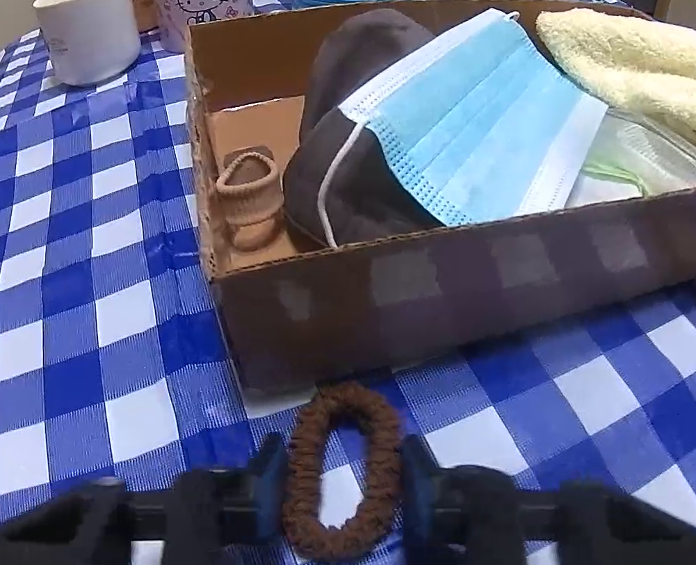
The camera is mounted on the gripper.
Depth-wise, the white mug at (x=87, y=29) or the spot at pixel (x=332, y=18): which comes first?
The spot at pixel (x=332, y=18) is nearer.
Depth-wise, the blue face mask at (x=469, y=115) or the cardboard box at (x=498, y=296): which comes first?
The cardboard box is nearer.
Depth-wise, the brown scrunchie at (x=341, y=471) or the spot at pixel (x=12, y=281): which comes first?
The brown scrunchie at (x=341, y=471) is nearer.
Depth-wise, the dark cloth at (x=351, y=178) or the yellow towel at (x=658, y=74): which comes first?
The dark cloth is nearer.
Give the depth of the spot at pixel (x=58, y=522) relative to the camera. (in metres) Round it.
About 0.08 m from the camera.
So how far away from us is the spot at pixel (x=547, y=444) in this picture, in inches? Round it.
Maybe 7 in.
